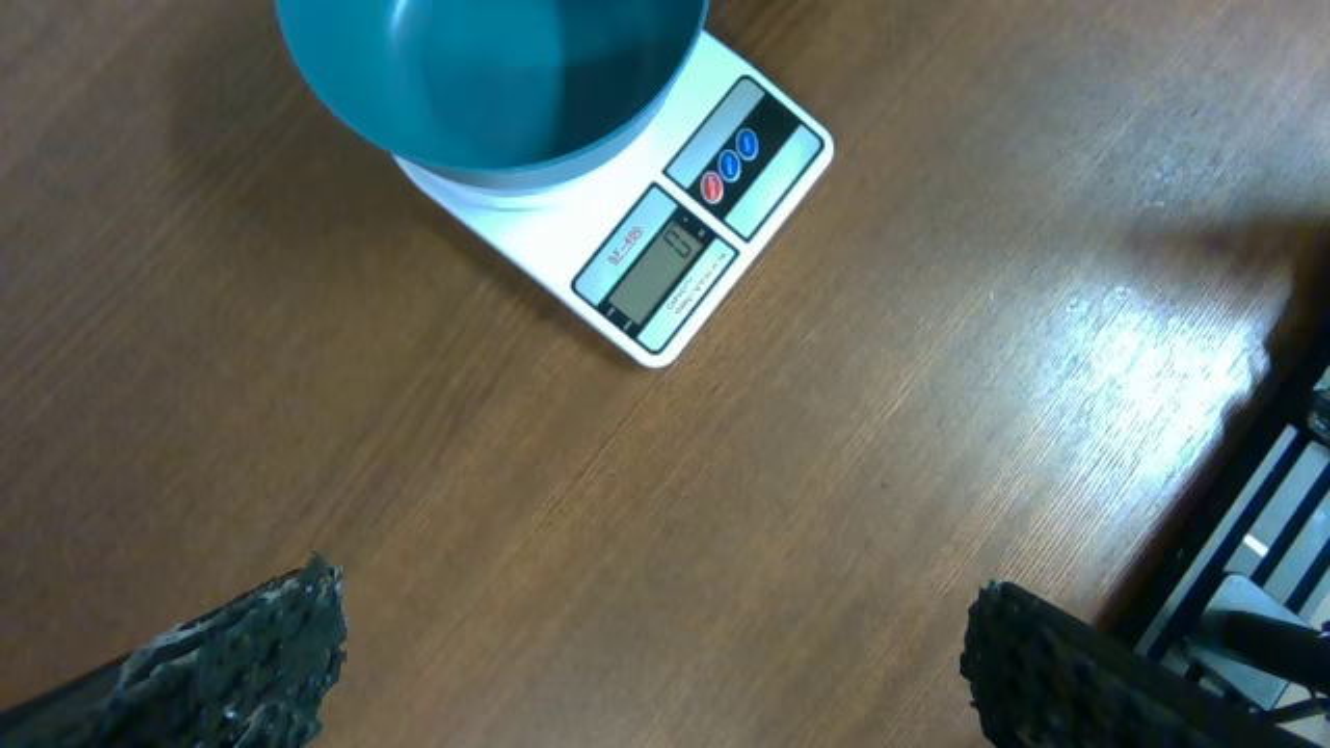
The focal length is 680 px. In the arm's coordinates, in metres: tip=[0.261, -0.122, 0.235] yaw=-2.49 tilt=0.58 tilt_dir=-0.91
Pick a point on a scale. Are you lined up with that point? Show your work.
Scale: pixel (639, 239)
Where the gripper would land: (666, 501)
Gap right in the image: about -0.014 m
Gap up in the image: about 0.128 m
Image right, in the arm's axes = (cos(yaw), sin(yaw)) = (cos(-2.49), sin(-2.49)) = (-0.795, -0.606)
Image up, in the arm's axes = (-sin(yaw), cos(yaw)) = (0.606, -0.795)
Move = gap right * image right + gap up * image up = -0.014 * (-0.795, -0.606) + 0.128 * (0.606, -0.795) = (0.089, -0.093) m
Goal = tip + move = (0.261, -0.122) + (0.089, -0.093) = (0.350, -0.215) m
Distance to move = sqrt(0.089^2 + (-0.093)^2) = 0.129 m
Lined up (within 0.02 m)? 0.129 >= 0.02, so no
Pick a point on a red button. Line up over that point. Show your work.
Red button: pixel (713, 188)
Where the gripper would land: (666, 501)
Gap right in the image: about 0.022 m
Gap up in the image: about 0.156 m
Image right, in the arm's axes = (cos(yaw), sin(yaw)) = (cos(-2.49), sin(-2.49)) = (-0.795, -0.606)
Image up, in the arm's axes = (-sin(yaw), cos(yaw)) = (0.606, -0.795)
Move = gap right * image right + gap up * image up = 0.022 * (-0.795, -0.606) + 0.156 * (0.606, -0.795) = (0.077, -0.137) m
Goal = tip + move = (0.261, -0.122) + (0.077, -0.137) = (0.338, -0.259) m
Distance to move = sqrt(0.077^2 + (-0.137)^2) = 0.157 m
Lined up before moving (within 0.02 m)? 0.157 >= 0.02, so no
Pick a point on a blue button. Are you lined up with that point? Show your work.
Blue button: pixel (745, 142)
Where the gripper would land: (666, 501)
Gap right in the image: about 0.038 m
Gap up in the image: about 0.180 m
Image right, in the arm's axes = (cos(yaw), sin(yaw)) = (cos(-2.49), sin(-2.49)) = (-0.795, -0.606)
Image up, in the arm's axes = (-sin(yaw), cos(yaw)) = (0.606, -0.795)
Move = gap right * image right + gap up * image up = 0.038 * (-0.795, -0.606) + 0.180 * (0.606, -0.795) = (0.079, -0.166) m
Goal = tip + move = (0.261, -0.122) + (0.079, -0.166) = (0.340, -0.288) m
Distance to move = sqrt(0.079^2 + (-0.166)^2) = 0.184 m
Lined up (within 0.02 m)? 0.184 >= 0.02, so no
